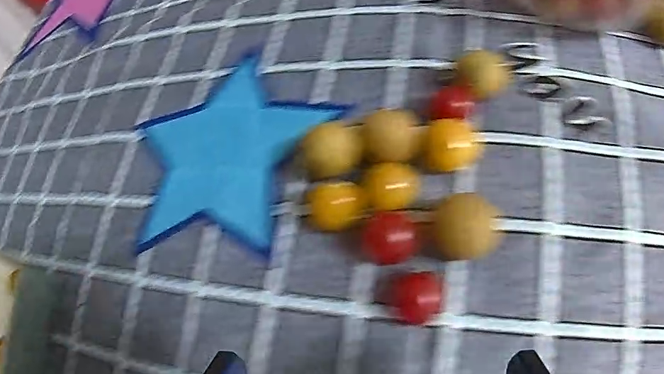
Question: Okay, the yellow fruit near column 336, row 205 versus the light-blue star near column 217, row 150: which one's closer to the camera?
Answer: the yellow fruit

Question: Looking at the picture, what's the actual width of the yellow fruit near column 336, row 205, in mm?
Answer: 24 mm

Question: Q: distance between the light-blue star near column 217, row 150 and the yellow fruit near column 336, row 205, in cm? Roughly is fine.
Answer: 9 cm

